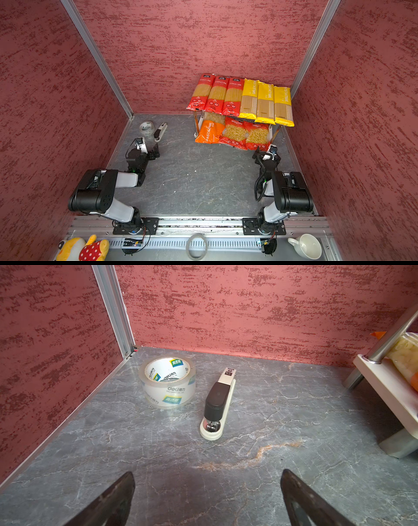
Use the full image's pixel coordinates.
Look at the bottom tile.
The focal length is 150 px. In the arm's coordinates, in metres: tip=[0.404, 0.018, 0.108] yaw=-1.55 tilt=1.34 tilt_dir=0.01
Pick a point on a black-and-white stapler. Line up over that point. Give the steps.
Black-and-white stapler: pixel (218, 400)
Spot straight below the gripper: (201, 520)
Gap right in the image ~ 0.019 m
Gap up in the image ~ 0.111 m
Image right, in the arm's axes = (cos(yaw), sin(yaw)) = (cos(-1.55), sin(-1.55)) = (0.021, -1.000)
Image up, in the arm's axes = (-sin(yaw), cos(yaw)) = (1.000, 0.021)
Move = gap right * image right + gap up * image up = 0.019 * (0.021, -1.000) + 0.111 * (1.000, 0.021) = (0.111, -0.017) m
Target = tip + move = (0.404, 0.018) + (0.111, -0.017) = (0.515, 0.001) m
Length of the move = sqrt(0.111**2 + (-0.017)**2) = 0.112 m
Lined up before the move (within 0.02 m)? 0.112 >= 0.02, so no
